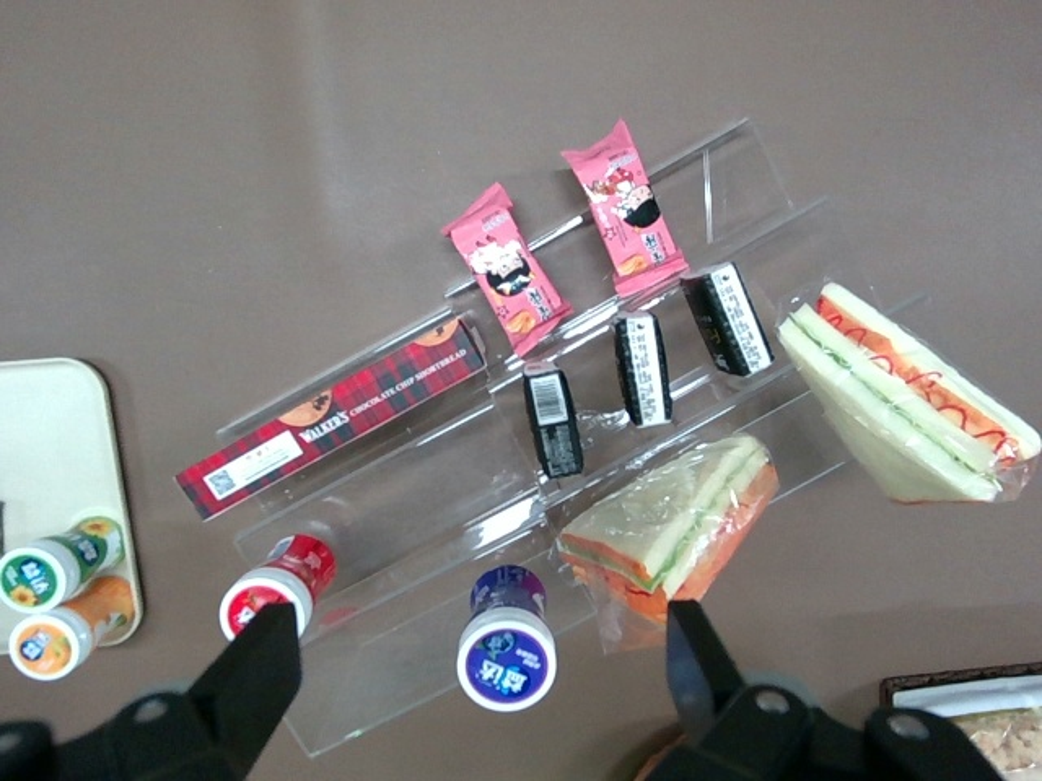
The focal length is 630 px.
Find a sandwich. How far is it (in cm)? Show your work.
Pixel: (932, 438)
Opposite edges: (781, 324), (1006, 496)
Size in the image = √((1006 − 781)² + (496 − 324)²) = 283 px
True size ≈ 15.1 cm
Distance from the camera = focal length × true size ÷ size in the image = 630 × 15.1 ÷ 283 = 33.6 cm
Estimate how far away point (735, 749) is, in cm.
8.3
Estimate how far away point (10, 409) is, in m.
0.551
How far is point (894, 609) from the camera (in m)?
0.587
